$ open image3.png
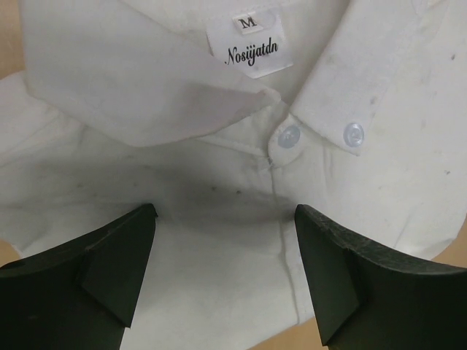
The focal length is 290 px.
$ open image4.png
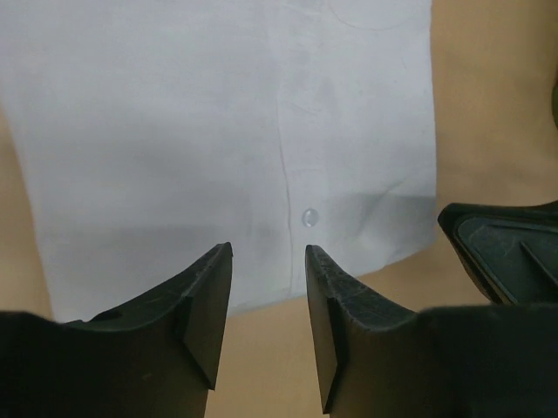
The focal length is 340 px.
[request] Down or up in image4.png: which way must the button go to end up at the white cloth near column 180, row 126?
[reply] up
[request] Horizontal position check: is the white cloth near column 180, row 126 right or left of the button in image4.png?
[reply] left
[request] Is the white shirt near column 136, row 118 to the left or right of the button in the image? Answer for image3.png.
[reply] left
